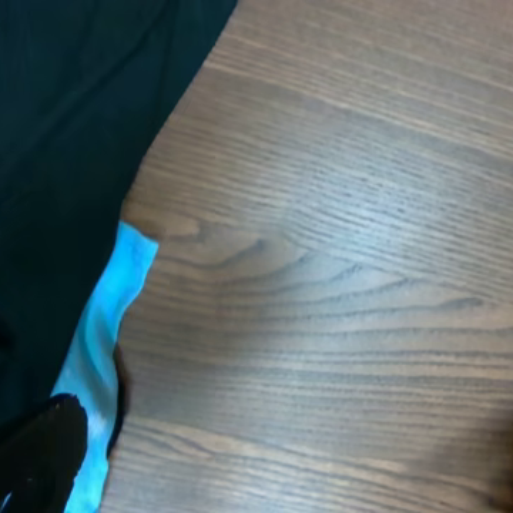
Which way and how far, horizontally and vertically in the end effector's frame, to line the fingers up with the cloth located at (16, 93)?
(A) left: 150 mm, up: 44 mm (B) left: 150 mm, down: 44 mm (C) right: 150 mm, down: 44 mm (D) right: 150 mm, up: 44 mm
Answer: (A) left: 150 mm, up: 44 mm
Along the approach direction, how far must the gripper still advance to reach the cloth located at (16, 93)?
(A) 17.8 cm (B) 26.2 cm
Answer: (A) 17.8 cm
